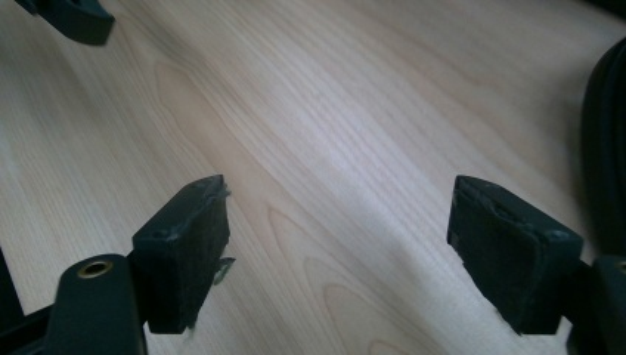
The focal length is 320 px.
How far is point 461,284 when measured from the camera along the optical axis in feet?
0.453

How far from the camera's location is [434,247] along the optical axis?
14.5cm

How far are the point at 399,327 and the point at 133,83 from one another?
0.206 m

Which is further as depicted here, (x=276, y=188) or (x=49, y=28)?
(x=49, y=28)

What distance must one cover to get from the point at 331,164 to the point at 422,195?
0.047m

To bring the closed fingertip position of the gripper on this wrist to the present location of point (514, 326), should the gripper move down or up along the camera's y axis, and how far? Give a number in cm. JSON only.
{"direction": "down", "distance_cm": 2.7}

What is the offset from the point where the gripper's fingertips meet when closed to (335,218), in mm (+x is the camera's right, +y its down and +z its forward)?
(3, 13, 43)

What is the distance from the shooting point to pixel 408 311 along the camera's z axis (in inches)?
5.40

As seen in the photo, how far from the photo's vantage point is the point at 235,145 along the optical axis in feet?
0.581

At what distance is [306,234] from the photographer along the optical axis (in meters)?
0.155

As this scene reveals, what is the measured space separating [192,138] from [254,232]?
0.068 m

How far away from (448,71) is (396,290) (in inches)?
4.71

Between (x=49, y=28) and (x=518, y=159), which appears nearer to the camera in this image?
(x=518, y=159)

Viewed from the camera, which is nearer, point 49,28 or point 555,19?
point 555,19

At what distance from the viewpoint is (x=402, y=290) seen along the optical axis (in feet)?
0.460

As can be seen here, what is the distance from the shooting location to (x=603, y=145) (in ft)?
0.425

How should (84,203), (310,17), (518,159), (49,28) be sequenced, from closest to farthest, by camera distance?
(518,159) < (84,203) < (310,17) < (49,28)

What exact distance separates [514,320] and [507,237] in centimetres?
1.8

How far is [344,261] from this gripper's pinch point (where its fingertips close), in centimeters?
4.8

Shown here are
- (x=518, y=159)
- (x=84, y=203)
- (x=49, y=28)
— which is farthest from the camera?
(x=49, y=28)

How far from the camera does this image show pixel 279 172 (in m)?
0.168

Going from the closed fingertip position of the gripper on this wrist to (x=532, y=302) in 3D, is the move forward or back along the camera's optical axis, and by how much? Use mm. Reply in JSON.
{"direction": "back", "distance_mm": 46}

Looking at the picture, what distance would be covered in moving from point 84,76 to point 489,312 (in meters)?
0.268

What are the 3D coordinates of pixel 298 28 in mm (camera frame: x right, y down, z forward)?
(-8, -93, 201)

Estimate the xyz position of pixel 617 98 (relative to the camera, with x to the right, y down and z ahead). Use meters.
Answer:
(0.123, -0.032, 0.129)

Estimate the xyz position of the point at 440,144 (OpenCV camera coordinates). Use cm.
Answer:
(6.5, -1.7, 16.2)

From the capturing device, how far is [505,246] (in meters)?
0.072
